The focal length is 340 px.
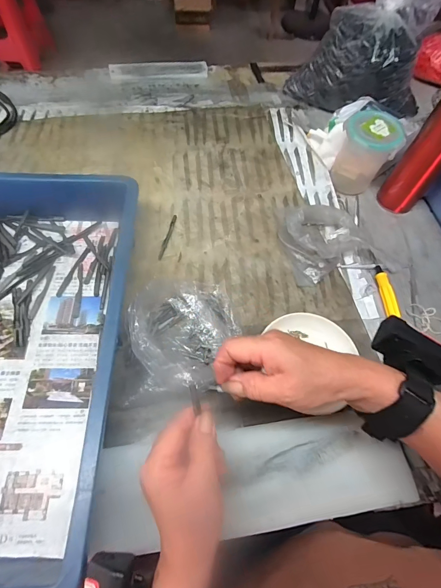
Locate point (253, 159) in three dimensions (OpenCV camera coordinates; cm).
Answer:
(5.7, -23.6, 58.9)

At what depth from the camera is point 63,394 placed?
0.360 m

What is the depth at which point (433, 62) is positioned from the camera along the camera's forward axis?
2.337 ft

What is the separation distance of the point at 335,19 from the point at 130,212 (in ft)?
1.764

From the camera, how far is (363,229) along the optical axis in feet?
1.758

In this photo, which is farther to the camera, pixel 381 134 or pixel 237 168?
pixel 237 168

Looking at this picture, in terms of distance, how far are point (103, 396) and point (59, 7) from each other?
2803 mm

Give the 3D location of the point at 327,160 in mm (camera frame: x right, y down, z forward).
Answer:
(179, -224, 574)

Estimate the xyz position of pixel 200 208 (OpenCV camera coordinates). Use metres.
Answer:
(-0.032, -0.136, 0.530)

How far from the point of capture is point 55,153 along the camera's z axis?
554 millimetres

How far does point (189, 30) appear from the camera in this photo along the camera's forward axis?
2.184 meters

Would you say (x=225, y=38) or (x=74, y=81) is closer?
(x=74, y=81)

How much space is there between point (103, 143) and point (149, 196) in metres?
0.145

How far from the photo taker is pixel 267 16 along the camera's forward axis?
2015mm

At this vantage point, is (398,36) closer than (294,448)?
No

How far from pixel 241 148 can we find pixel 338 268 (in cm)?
28.1

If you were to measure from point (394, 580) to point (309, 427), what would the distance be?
0.455 ft

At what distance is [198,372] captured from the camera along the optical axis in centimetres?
34.6

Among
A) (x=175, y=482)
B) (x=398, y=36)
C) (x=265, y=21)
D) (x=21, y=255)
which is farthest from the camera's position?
(x=265, y=21)

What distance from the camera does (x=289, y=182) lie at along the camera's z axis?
567 mm

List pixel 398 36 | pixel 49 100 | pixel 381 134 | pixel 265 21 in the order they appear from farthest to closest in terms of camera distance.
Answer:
pixel 265 21 > pixel 49 100 > pixel 398 36 > pixel 381 134

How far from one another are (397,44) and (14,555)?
0.833m

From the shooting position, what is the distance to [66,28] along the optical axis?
2.169 m
